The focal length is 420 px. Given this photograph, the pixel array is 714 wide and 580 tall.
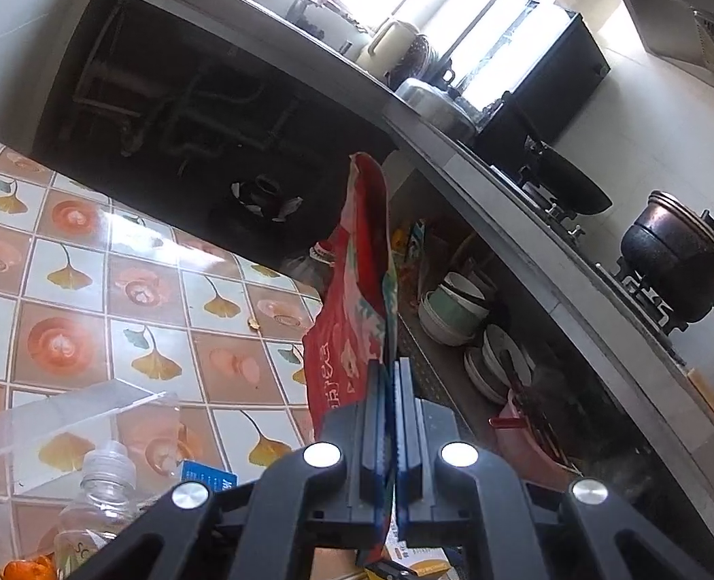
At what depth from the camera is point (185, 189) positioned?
1445 mm

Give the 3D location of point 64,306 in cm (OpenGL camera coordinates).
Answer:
(-28.9, -2.0, -34.0)

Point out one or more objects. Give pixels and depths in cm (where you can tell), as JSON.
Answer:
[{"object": "black pot", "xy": [680, 258], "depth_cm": 63.4}, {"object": "clear plastic box", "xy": [61, 428]}, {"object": "red snack bag", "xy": [353, 319]}]

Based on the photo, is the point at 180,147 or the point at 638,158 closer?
the point at 638,158

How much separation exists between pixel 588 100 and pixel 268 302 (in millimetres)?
1355

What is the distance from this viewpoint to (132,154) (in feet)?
4.346

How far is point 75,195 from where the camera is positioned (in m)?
0.451

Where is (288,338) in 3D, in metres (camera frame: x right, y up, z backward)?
(-0.089, -0.064, -0.538)

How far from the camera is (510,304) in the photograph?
1338mm

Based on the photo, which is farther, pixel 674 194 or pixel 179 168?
pixel 179 168

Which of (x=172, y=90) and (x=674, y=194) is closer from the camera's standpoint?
(x=674, y=194)

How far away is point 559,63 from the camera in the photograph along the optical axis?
42.92 inches

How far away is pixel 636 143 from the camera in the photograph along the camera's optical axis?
1.087m

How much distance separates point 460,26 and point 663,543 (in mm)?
1786

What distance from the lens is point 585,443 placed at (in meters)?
0.825

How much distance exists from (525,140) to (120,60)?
1.340 metres

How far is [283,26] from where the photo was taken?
0.907 metres

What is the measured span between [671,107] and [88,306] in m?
1.577
